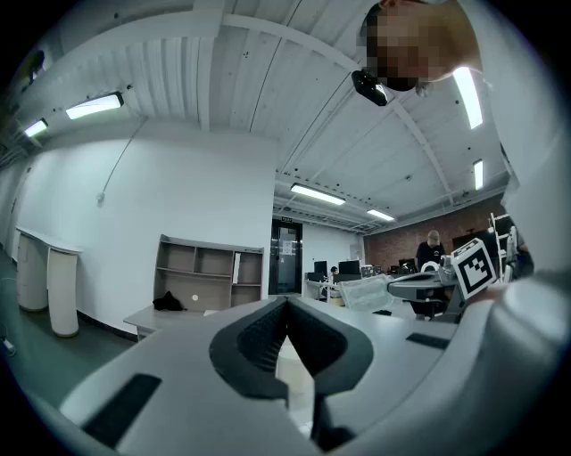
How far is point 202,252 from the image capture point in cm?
110.5

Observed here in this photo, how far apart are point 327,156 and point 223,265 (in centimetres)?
232.4

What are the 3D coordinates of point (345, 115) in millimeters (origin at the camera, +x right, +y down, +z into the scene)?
(796, -1504, 1371)

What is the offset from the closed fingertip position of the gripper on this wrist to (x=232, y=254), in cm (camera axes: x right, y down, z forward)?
(-50.8, 18.9, 109.7)

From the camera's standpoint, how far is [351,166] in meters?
2.338

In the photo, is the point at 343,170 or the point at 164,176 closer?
the point at 164,176

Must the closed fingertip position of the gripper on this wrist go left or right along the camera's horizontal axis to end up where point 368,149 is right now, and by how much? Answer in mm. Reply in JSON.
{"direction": "right", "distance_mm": 1377}

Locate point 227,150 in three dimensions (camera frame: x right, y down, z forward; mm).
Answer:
(-731, -990, 1467)

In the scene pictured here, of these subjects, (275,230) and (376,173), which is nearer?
(376,173)

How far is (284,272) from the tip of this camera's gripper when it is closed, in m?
4.695

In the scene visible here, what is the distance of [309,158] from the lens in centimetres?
225.0

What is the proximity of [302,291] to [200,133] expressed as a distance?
502.6cm

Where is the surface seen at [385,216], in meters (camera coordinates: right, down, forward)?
(3.158, -0.373, 3.642)

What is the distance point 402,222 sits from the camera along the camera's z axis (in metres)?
4.395

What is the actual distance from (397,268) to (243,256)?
16.480ft

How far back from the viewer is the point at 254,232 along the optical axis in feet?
4.470

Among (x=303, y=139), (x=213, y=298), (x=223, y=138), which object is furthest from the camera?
(x=303, y=139)

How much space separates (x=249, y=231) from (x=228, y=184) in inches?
22.36

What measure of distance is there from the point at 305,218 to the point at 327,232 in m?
1.332

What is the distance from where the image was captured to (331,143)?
1877mm

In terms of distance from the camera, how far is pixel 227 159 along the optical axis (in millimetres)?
1434

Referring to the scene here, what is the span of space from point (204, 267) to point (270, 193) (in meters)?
1.055

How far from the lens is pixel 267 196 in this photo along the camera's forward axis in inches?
59.92

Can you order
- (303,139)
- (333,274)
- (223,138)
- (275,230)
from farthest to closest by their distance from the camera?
1. (275,230)
2. (333,274)
3. (303,139)
4. (223,138)

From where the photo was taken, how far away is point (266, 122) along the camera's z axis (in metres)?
1.583

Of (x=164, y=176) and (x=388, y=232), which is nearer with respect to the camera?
(x=164, y=176)

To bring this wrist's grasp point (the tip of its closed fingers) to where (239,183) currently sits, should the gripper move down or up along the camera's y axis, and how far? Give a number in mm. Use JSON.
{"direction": "up", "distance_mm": 559}
